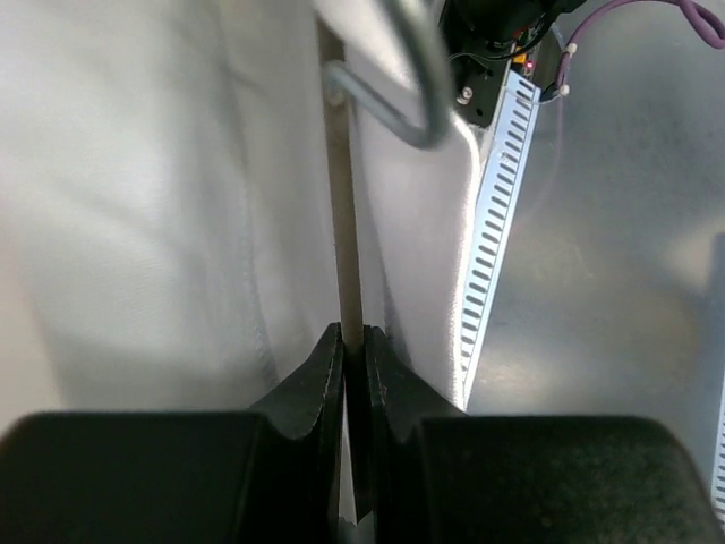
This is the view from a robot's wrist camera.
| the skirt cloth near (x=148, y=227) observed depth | 0.251 m |
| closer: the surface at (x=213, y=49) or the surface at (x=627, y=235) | the surface at (x=213, y=49) |
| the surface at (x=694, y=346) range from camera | 0.472 m |
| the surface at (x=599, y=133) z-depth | 0.442 m |
